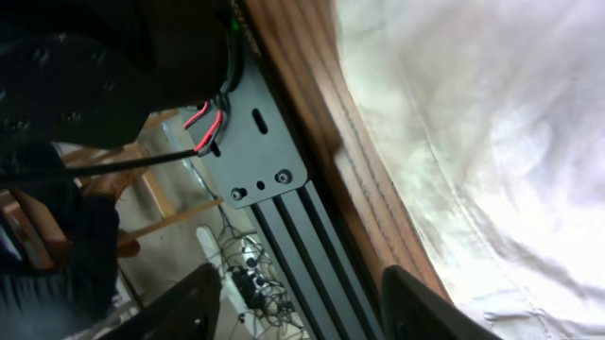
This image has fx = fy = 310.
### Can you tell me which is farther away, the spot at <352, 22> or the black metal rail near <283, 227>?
the black metal rail near <283, 227>

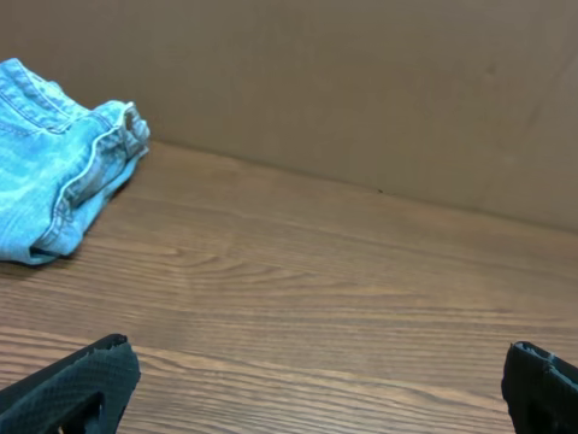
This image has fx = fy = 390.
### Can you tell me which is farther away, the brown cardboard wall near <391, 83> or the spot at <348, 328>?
the brown cardboard wall near <391, 83>

